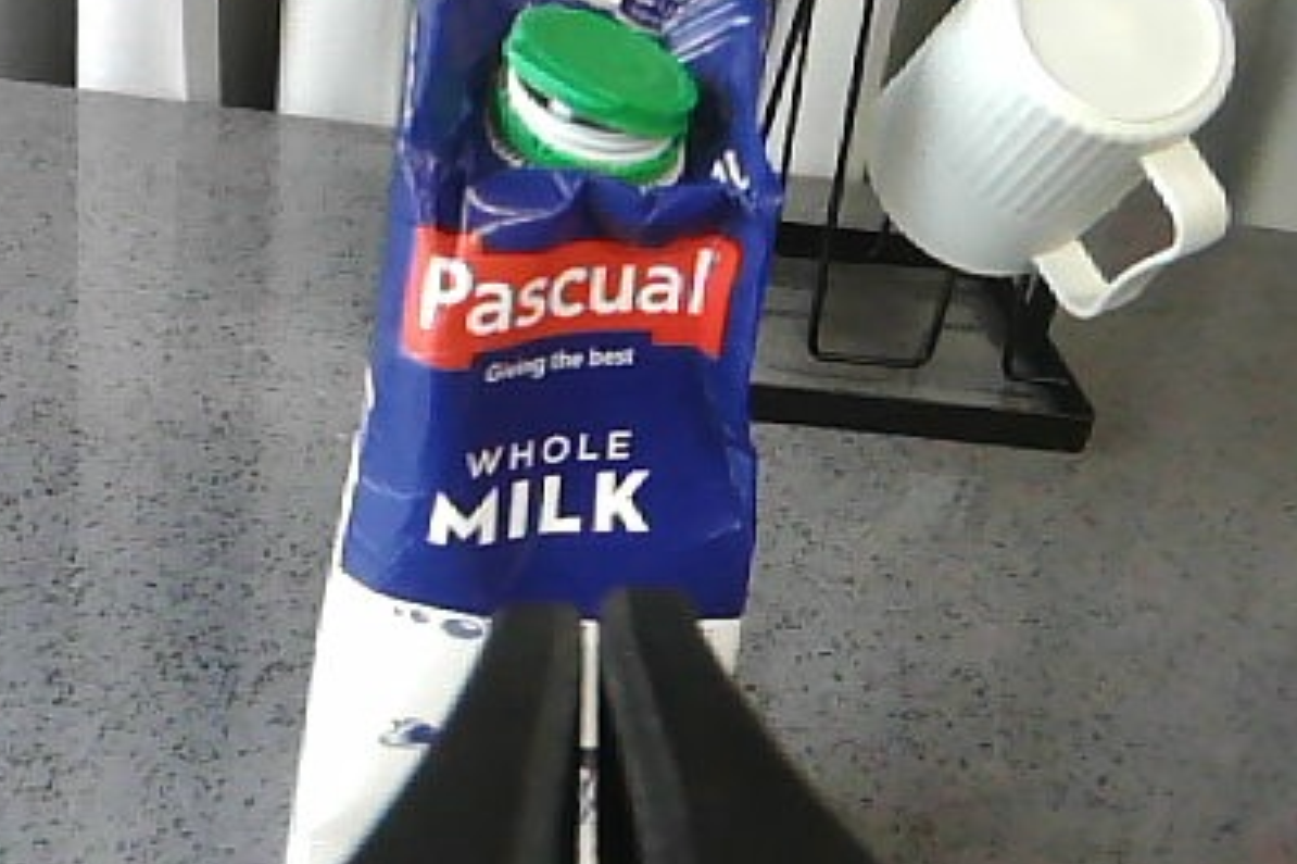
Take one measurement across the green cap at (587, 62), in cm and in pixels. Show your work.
Real size: about 3.0 cm
Edge pixels: (512, 25), (690, 114)
Size in pixels = sqrt((690 - 512)^2 + (114 - 25)^2) = 199 px
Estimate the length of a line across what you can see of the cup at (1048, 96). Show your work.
Real size: about 9.8 cm
Edge pixels: (950, 15), (1216, 236)
Size in pixels = sqrt((1216 - 950)^2 + (236 - 15)^2) = 346 px
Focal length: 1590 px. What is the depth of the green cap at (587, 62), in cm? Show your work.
Distance = focal length * real size / size in pixels = 1590 * 3.0 / 199 = 24.0 cm
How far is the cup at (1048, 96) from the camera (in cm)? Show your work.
Distance = focal length * real size / size in pixels = 1590 * 9.8 / 346 = 45.0 cm
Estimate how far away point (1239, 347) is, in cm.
62.4
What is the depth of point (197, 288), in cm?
54.3
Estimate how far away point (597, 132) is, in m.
0.231
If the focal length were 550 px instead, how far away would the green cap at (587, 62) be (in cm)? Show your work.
Distance = focal length * real size / size in pixels = 550 * 3.0 / 199 = 8.3 cm
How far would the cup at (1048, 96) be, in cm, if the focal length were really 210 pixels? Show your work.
Distance = focal length * real size / size in pixels = 210 * 9.8 / 346 = 5.9 cm
